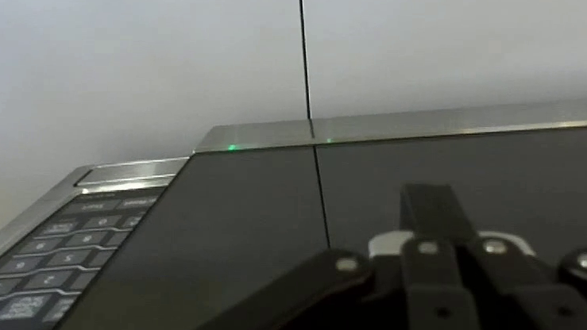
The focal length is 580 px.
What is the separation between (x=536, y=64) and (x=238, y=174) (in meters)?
0.195

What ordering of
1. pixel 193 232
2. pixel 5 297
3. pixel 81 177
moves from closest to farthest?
1. pixel 5 297
2. pixel 193 232
3. pixel 81 177

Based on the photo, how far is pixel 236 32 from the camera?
1.200 feet

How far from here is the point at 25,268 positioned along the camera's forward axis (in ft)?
0.860

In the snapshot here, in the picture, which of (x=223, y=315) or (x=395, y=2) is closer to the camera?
(x=223, y=315)

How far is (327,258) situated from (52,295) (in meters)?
0.156

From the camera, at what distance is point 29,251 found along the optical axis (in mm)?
277

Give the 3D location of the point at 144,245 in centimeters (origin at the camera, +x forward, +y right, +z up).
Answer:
(26.3, -6.5, -3.5)

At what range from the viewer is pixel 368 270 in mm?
119

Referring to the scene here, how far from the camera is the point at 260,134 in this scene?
1.218ft

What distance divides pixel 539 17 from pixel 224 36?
0.193 metres

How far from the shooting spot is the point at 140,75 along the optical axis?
1.261 feet

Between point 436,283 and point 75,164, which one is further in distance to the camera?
point 75,164

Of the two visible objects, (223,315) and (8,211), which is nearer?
(223,315)

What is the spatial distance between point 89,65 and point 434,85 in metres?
0.223

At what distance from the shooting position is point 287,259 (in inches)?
9.18

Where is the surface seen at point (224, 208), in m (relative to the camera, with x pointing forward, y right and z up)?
(0.285, -0.033, -0.021)

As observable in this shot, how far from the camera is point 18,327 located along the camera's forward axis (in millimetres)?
220

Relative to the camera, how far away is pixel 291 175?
1.015 feet

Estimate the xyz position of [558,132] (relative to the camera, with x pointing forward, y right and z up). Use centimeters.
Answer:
(31.3, 14.6, 1.8)

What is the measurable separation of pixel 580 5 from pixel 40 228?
323 mm

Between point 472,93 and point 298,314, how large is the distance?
29.2 centimetres

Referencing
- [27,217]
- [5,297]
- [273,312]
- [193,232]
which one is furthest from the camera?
[27,217]
